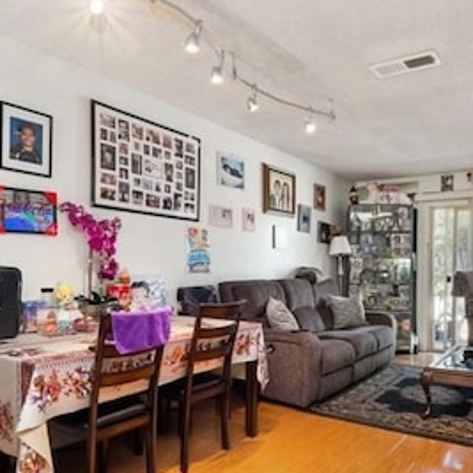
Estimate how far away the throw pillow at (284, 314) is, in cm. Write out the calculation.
Edge pixels: (270, 297), (291, 332)
Actual size ≈ 35.2 cm
Apparent size = √((291 − 270)² + (332 − 297)²) = 41 px
Focal length ≈ 460 px
Distance = focal length × actual size / apparent size = 460 × 35.2 / 41 = 394.9 cm
